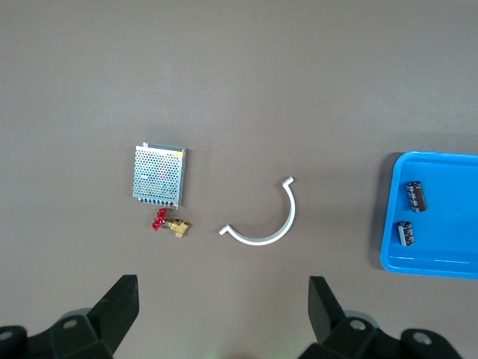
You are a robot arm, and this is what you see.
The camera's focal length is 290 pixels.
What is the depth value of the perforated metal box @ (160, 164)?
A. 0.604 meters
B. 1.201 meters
A. 0.604 meters

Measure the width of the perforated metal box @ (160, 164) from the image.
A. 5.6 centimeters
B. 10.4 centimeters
B. 10.4 centimeters

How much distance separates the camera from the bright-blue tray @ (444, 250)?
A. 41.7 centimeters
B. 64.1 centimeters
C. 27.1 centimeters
B. 64.1 centimeters

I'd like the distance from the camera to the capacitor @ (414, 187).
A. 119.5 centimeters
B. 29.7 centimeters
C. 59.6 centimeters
C. 59.6 centimeters

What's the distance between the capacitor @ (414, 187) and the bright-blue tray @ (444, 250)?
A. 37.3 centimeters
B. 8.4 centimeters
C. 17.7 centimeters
C. 17.7 centimeters

